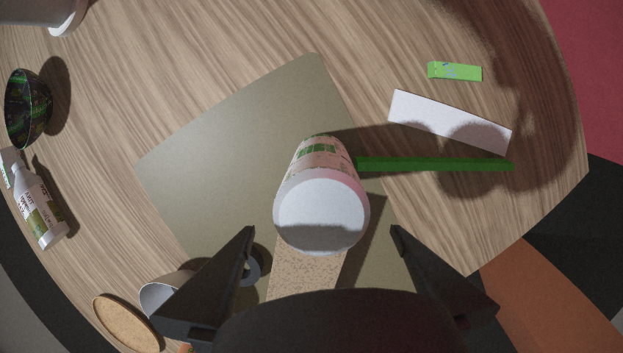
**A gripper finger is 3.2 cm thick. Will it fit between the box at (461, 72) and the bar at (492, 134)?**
No

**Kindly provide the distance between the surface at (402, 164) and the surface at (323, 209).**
~13.5 cm

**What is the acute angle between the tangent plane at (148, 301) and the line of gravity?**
~17°

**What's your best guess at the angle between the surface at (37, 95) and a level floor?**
~75°

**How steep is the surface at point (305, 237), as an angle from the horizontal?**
~0°

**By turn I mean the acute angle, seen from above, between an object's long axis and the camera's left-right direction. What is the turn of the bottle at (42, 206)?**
~57°

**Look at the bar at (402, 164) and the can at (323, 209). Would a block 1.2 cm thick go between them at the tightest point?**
No

